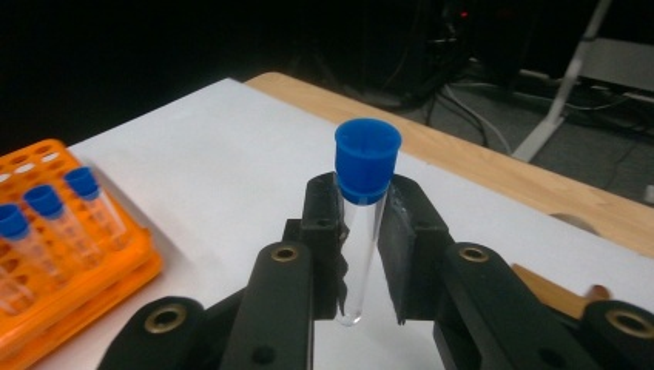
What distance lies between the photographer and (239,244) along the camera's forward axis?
1.038 feet

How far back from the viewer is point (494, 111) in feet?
5.510

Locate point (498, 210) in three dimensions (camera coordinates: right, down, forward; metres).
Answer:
(0.170, 0.026, 0.330)

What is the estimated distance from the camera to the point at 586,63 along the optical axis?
1333mm

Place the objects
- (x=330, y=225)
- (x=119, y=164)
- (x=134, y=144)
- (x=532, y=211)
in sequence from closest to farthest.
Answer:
(x=330, y=225) < (x=532, y=211) < (x=119, y=164) < (x=134, y=144)

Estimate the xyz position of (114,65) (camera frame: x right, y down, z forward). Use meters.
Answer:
(-0.604, -0.339, 0.949)

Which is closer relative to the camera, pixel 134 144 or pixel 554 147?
pixel 134 144

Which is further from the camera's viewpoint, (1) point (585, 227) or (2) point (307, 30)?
(2) point (307, 30)

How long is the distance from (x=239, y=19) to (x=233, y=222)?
1.198m

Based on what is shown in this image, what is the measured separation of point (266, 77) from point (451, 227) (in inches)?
18.33

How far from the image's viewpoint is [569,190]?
37.2cm

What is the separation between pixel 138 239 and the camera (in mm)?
264

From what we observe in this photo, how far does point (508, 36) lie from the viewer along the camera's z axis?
4.997 feet

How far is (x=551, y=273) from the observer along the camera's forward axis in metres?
0.275

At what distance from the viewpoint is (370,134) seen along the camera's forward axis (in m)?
0.069

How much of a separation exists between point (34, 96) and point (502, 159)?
1.043m

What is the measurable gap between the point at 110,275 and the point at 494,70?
1.862 metres

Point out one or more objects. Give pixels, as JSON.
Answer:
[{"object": "orange rack", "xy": [62, 248]}]
